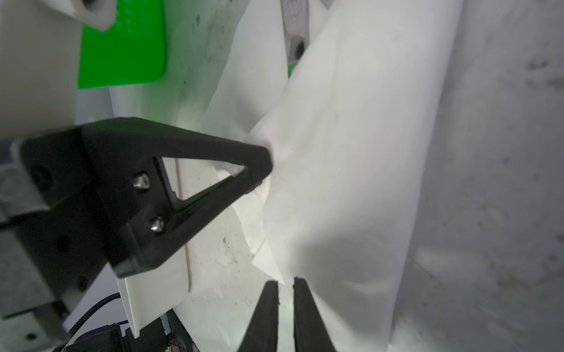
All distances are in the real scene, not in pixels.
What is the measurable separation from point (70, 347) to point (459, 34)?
48.9 centimetres

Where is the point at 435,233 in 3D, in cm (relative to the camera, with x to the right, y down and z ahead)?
(5.5, 1.9, 7.6)

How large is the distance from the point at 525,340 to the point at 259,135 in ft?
0.41

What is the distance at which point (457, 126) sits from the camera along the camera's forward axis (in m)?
0.07

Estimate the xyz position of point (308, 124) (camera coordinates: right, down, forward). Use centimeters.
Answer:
(1.2, -2.2, 9.6)

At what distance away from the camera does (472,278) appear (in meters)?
0.07

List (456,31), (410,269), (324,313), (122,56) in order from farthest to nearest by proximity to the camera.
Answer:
1. (122,56)
2. (324,313)
3. (410,269)
4. (456,31)

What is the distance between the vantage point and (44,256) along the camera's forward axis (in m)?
0.07

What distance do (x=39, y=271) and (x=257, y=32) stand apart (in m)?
0.13

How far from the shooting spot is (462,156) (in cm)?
6.6

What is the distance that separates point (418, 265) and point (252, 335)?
65 mm

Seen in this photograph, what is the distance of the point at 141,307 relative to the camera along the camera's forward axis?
23.0 centimetres

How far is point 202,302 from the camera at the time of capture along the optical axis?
26.0cm

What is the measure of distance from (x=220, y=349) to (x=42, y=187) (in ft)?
0.84

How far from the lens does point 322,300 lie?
109 millimetres

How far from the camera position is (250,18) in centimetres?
12.2

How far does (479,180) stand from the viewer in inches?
2.53

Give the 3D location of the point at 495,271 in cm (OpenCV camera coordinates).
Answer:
(6.7, 2.8, 6.6)

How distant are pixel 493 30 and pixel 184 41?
21.1 cm

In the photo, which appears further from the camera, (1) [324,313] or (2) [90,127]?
(1) [324,313]

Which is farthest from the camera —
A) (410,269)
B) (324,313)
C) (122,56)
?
(122,56)

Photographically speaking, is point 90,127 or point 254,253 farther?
point 254,253
